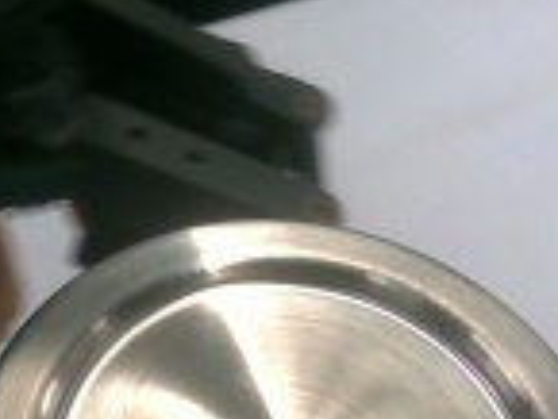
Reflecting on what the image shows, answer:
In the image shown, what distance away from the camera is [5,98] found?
12.5 cm

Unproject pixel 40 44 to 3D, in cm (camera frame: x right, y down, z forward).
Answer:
(-3.7, -2.5, 12.9)

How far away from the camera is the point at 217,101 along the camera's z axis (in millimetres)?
155

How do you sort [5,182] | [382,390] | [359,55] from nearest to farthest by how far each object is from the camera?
[382,390]
[5,182]
[359,55]

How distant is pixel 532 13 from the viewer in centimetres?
54.8

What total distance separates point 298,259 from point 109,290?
2.1 centimetres

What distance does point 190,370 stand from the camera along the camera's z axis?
0.084m

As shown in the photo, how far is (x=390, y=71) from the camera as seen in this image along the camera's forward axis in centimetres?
49.7

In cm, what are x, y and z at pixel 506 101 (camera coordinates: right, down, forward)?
(12.3, -5.7, 47.8)

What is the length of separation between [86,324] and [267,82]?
0.082 meters

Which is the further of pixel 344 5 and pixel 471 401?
pixel 344 5

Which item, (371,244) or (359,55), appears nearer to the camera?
(371,244)

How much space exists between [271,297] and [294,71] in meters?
0.413

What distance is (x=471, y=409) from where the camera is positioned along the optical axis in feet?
0.282

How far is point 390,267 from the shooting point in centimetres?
9.5

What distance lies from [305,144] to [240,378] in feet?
0.263

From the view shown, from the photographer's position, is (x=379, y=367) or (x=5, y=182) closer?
(x=379, y=367)

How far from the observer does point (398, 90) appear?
482 mm

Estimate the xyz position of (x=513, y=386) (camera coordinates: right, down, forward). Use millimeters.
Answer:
(24, 19, 88)

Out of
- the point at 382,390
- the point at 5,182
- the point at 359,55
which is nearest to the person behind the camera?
the point at 382,390

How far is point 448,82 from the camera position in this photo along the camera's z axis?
0.489 m

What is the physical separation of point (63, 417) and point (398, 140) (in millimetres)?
382

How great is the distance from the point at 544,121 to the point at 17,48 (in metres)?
0.383
